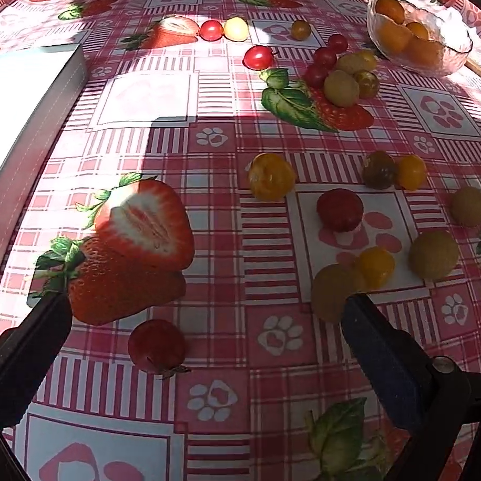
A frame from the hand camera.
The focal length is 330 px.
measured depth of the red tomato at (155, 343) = 11 centimetres
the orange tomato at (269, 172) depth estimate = 16 centimetres
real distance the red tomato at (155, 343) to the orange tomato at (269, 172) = 9 centimetres
